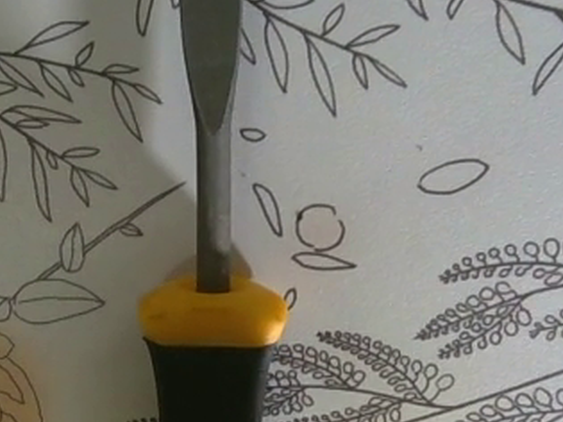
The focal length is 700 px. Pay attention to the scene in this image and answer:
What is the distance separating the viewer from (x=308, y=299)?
8.8cm

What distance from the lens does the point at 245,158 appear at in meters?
0.084

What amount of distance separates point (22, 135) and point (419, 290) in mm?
52

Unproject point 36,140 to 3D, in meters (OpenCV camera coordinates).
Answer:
(-0.030, -0.009, 0.083)

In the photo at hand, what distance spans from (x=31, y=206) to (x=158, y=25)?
2.7cm

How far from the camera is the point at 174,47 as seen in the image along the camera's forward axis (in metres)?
0.081

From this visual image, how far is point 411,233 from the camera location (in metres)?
0.086

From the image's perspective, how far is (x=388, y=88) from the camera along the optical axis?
0.083 metres

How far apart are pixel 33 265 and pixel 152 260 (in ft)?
0.051

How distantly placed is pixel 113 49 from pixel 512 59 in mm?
45

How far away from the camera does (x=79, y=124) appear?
0.083m

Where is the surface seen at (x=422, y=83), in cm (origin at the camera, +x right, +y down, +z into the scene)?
(1.6, -1.4, 8.3)

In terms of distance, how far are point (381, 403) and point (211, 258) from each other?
0.030 m

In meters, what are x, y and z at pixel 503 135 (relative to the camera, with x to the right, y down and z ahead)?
(0.025, -0.009, 0.084)

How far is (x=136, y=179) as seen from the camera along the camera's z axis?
0.084m

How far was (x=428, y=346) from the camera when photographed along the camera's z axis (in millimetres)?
89

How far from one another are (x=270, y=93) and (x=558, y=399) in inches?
2.08

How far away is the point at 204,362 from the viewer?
0.253ft
